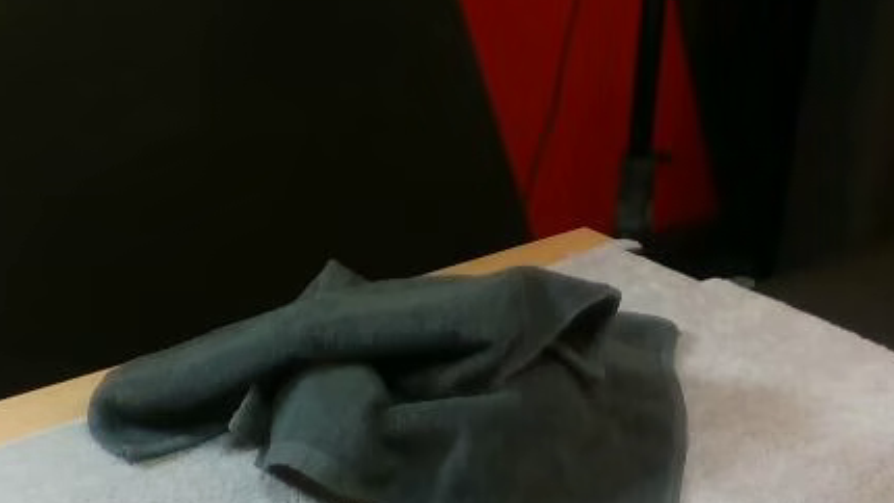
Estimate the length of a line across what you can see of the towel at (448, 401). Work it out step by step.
Physical span ≈ 29.5 cm
Edges: (175, 347), (684, 449)
Apparent span = sqrt((684 - 175)^2 + (449 - 347)^2) = 519 px
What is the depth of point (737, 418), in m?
0.724
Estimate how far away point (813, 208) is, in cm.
147.4
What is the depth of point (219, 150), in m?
1.111
